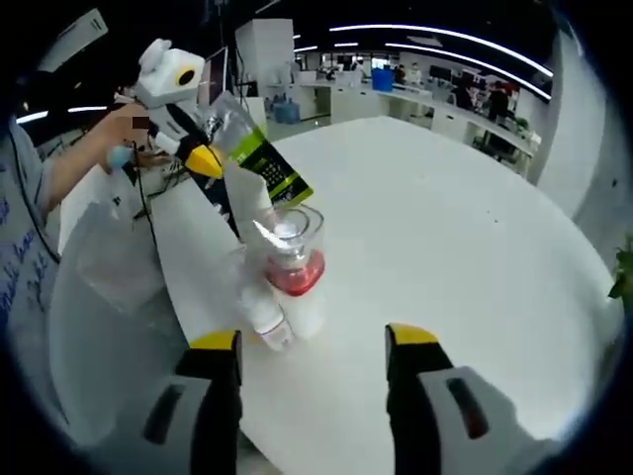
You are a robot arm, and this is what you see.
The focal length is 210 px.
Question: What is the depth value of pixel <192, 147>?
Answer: Estimated at 18.8cm.

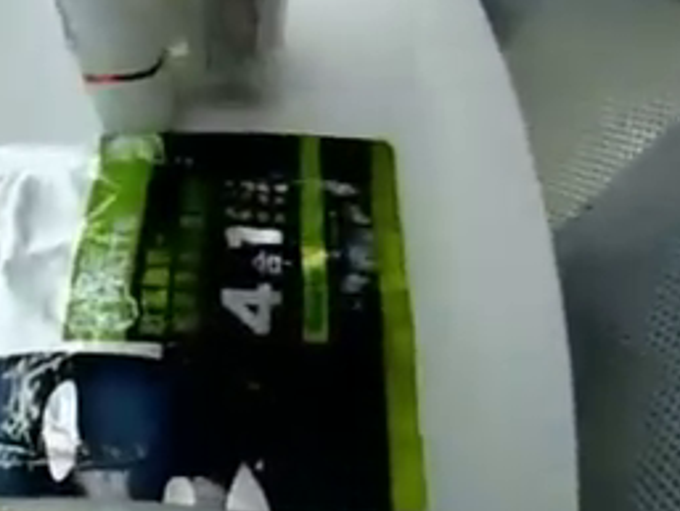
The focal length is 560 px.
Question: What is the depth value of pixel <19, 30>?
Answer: Estimated at 20.8cm.

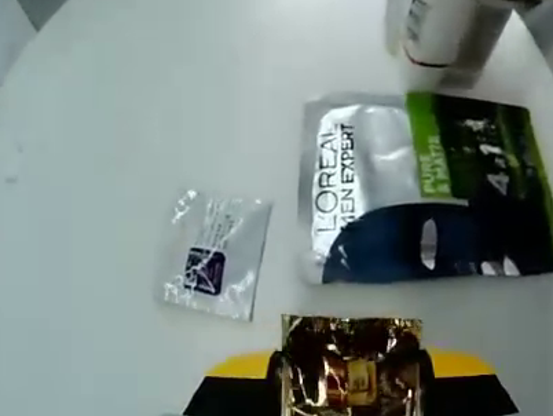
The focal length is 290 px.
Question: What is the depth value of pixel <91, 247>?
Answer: Estimated at 17.7cm.

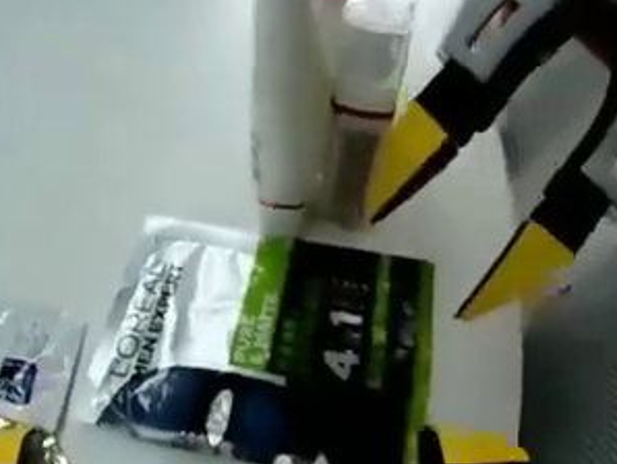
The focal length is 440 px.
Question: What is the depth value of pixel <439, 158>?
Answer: Estimated at 15.6cm.

